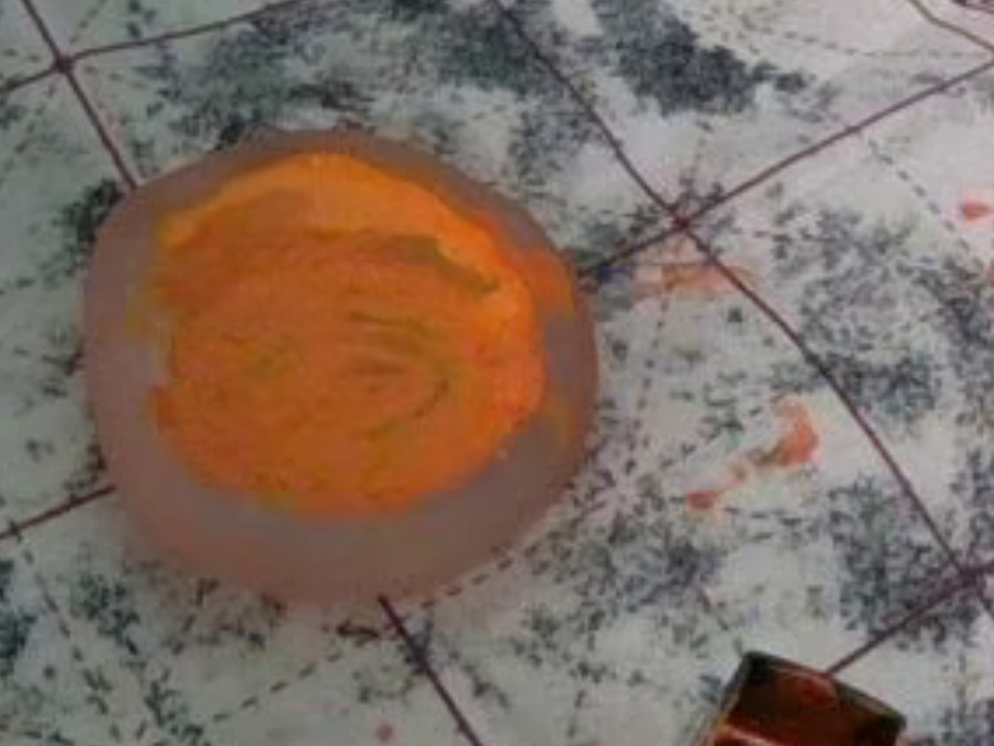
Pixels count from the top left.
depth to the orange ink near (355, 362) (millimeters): 258
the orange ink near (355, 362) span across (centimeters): 7
